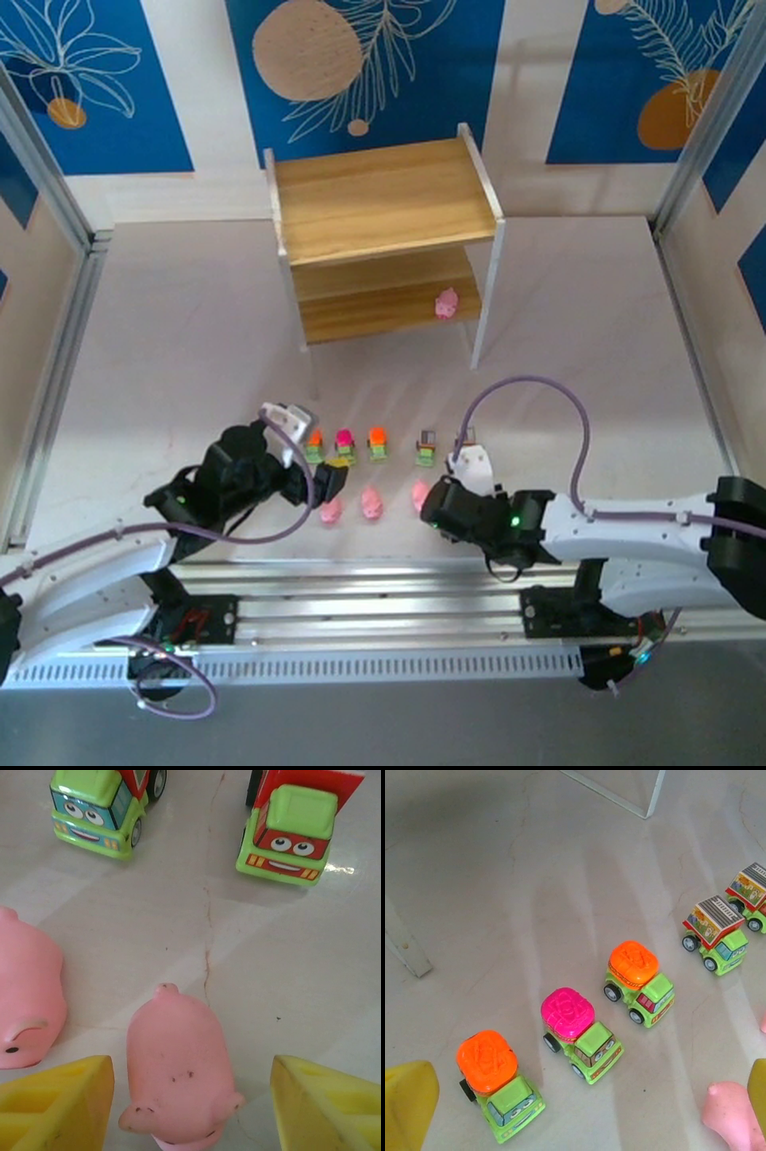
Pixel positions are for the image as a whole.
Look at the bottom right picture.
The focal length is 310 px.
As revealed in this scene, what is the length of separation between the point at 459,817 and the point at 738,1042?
324 millimetres

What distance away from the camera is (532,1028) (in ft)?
0.66

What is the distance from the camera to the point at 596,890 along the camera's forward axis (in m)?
0.28

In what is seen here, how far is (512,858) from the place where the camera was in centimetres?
29.1

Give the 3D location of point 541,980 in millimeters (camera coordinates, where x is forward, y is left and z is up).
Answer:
(221, 24, -14)

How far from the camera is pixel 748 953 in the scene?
0.25m

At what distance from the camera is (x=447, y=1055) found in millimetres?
188

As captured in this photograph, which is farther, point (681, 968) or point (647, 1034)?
point (681, 968)

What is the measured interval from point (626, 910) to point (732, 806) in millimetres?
242

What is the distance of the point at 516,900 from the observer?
0.26 m

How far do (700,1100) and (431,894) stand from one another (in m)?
0.25

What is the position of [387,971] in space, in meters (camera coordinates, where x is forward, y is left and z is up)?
(0.216, 0.128, -0.008)

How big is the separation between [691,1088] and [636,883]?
0.586 feet

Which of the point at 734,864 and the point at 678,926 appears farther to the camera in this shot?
the point at 734,864

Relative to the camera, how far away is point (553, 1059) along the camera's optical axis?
191 millimetres

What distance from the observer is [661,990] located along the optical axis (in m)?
0.19

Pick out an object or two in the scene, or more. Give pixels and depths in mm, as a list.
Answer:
- magenta-topped car (579, 1032): 170 mm
- orange-topped car (495, 1083): 150 mm

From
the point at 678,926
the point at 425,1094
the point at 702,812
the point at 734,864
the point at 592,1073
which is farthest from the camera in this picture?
the point at 702,812
